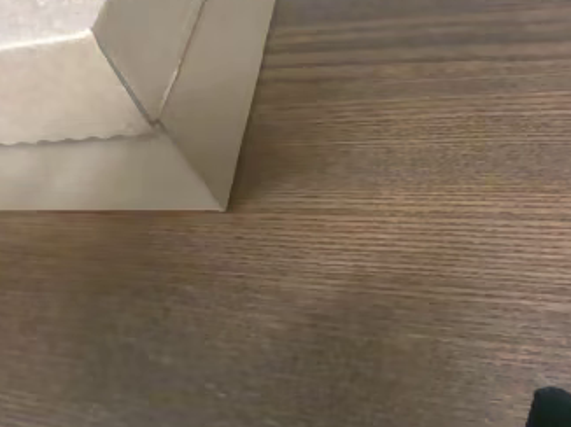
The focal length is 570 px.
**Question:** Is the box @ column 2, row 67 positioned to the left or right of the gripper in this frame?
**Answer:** left

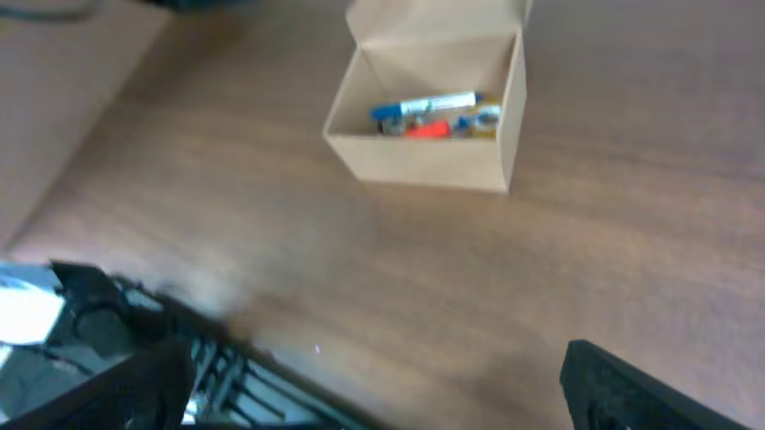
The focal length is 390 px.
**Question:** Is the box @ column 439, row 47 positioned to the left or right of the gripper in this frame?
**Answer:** right

